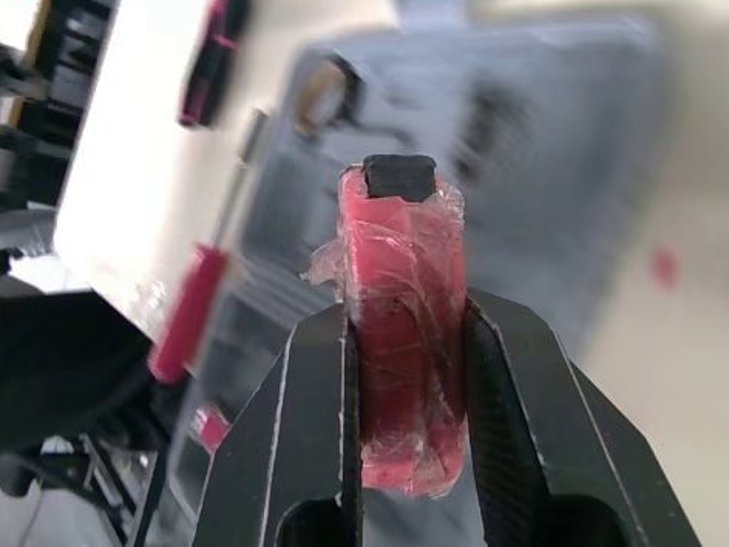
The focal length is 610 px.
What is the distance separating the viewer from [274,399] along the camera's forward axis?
69 mm

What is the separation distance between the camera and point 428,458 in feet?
0.291

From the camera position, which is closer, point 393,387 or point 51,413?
point 393,387

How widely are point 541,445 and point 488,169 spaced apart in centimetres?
16.0

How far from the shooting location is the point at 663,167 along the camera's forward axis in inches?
6.74

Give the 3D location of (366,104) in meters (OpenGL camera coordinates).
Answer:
(0.001, 0.075, -0.271)

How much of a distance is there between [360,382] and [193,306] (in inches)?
11.62

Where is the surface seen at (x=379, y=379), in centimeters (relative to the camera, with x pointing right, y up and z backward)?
(0.2, -1.5, -8.6)

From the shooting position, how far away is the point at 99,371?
0.871m

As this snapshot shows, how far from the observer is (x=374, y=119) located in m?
0.265

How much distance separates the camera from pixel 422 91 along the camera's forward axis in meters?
0.243

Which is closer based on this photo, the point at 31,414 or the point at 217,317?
the point at 217,317

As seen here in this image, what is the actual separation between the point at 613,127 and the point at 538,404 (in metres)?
0.137

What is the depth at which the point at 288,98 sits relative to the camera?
12.48 inches

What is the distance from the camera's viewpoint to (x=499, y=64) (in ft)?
0.704

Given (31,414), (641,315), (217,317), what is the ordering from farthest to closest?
(31,414), (217,317), (641,315)

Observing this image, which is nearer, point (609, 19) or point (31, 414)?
point (609, 19)

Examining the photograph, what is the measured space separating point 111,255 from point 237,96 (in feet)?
0.709

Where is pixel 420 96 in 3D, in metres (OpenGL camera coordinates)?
(0.022, 0.071, -0.244)

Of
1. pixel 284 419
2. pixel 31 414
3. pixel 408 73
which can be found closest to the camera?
pixel 284 419

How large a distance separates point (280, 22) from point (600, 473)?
0.361 metres

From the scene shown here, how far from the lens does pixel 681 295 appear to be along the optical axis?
16.2 centimetres
